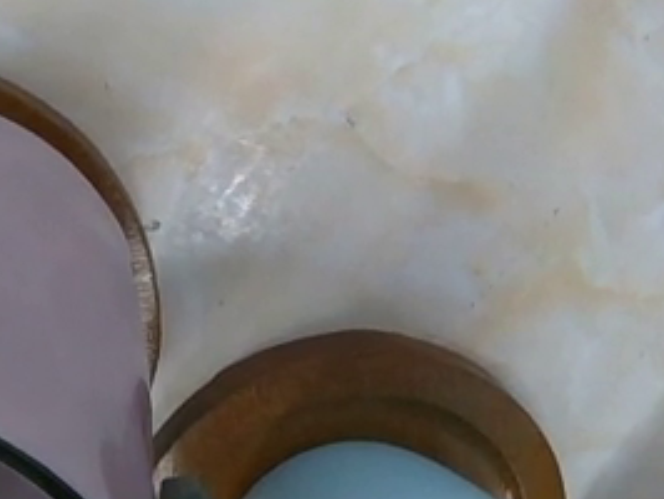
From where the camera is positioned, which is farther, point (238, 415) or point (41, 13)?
point (238, 415)

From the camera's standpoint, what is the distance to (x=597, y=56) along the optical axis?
8.63 inches

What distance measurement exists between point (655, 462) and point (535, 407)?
0.04 m

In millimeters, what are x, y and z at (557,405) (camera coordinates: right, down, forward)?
(54, 38, 246)

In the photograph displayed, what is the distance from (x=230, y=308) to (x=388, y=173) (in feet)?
0.15

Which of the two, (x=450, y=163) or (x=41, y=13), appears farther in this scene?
(x=450, y=163)

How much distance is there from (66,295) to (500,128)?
0.12 m

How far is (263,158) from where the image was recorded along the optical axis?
0.21 meters

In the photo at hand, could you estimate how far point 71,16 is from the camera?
0.19 metres

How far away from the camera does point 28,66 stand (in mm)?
188

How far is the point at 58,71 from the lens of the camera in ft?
0.62

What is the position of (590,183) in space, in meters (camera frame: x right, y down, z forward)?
(0.056, -0.014, 0.229)

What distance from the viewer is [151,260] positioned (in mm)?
204

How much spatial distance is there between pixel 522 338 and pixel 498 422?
2.1 centimetres

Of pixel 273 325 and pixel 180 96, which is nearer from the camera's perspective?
pixel 180 96

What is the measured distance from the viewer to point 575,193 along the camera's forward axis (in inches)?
8.99

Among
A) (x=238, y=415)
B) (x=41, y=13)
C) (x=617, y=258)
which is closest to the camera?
(x=41, y=13)

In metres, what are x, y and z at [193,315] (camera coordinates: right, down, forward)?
(-0.031, 0.015, 0.214)

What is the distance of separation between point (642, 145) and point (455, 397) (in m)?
0.07

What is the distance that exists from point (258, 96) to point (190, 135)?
1.6 cm

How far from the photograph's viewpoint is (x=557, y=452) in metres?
0.25

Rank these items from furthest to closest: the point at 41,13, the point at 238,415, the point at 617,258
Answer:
the point at 617,258
the point at 238,415
the point at 41,13

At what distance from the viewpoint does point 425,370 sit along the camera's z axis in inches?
8.76
